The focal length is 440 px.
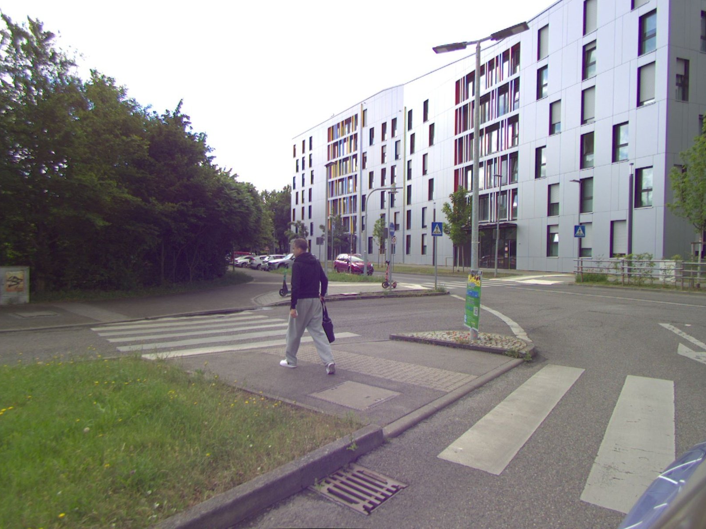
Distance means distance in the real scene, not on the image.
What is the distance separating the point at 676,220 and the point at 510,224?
11950mm

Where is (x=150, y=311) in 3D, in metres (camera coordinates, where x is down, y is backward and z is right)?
(1.33, -12.61, -6.02)

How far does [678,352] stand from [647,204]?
2230cm

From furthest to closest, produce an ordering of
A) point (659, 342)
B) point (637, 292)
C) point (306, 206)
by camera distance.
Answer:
point (306, 206) → point (637, 292) → point (659, 342)

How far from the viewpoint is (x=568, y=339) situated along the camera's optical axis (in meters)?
8.50

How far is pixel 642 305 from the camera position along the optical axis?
13.9 metres

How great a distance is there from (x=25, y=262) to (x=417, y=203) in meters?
39.7

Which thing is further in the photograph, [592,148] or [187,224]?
[592,148]

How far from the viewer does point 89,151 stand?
16524 millimetres

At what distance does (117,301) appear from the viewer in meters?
14.2

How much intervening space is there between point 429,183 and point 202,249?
31.1 m

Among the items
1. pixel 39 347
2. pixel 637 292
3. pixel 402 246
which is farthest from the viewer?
pixel 402 246

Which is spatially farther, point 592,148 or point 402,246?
point 402,246

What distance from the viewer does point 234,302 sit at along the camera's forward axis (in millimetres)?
14899

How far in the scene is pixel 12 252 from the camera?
15.9 meters

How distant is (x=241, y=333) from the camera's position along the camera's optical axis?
353 inches

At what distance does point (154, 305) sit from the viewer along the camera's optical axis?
44.9ft

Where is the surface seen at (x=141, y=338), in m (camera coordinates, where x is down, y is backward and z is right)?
(1.38, -8.19, -4.08)

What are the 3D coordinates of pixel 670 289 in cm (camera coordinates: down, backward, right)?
(95, -1848, 1259)

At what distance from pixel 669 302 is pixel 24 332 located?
17926 mm

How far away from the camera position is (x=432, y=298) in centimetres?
1655

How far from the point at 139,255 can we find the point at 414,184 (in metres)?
36.7

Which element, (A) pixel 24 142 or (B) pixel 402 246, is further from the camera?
(B) pixel 402 246
